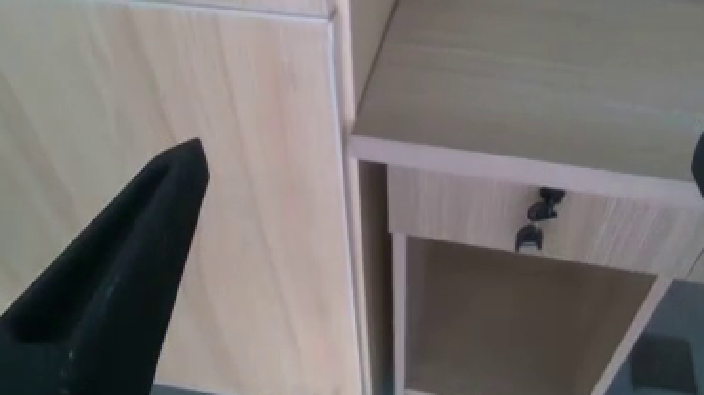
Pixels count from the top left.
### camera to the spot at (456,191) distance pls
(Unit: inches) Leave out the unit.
20.7

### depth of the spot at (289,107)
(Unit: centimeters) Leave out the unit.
48.7

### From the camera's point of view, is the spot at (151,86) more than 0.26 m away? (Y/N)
Y.

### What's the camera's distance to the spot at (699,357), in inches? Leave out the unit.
40.6

